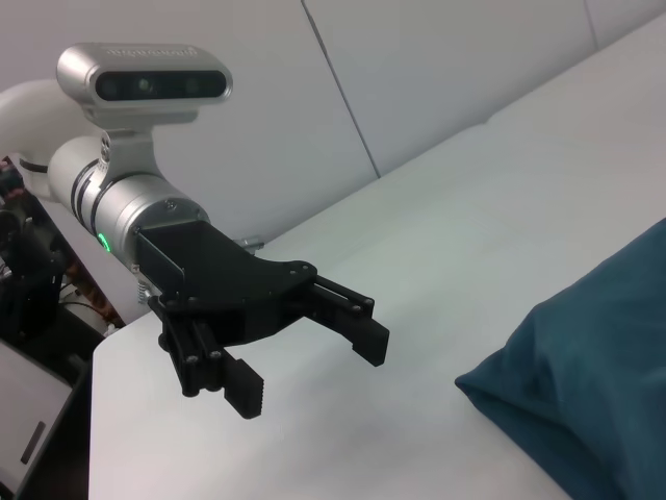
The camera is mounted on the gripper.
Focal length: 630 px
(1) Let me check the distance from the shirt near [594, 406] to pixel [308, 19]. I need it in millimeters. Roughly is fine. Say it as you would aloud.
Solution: six hundred sixteen millimetres
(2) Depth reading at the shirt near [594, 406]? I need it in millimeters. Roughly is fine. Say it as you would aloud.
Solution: three hundred forty-seven millimetres
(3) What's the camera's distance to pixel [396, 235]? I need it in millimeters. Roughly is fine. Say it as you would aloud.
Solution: six hundred eighty-three millimetres
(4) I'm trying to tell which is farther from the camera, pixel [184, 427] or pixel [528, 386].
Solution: pixel [184, 427]
